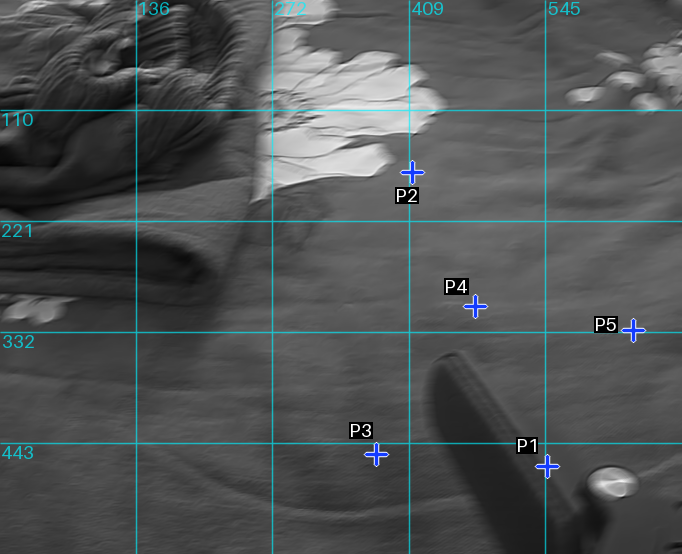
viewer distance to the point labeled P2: 238 mm
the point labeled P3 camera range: 145 mm
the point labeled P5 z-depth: 170 mm
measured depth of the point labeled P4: 180 mm
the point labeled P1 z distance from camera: 84 mm
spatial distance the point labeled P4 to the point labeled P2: 79 mm
